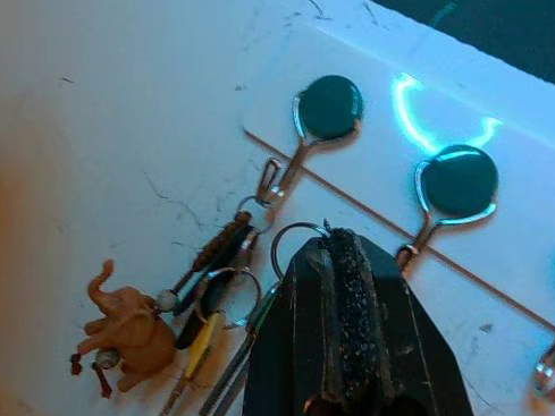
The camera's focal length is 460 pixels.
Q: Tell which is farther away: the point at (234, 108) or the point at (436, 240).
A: point at (234, 108)
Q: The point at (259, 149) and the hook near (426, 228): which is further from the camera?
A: point at (259, 149)
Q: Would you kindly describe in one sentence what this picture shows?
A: A black gripper is in front of some key rings and a small elephant charm, with metal hooks on a white surface.
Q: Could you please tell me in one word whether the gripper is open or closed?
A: Closed
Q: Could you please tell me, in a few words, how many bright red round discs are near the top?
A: Two, but they're dark, not red.
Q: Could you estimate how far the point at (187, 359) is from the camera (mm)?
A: 139
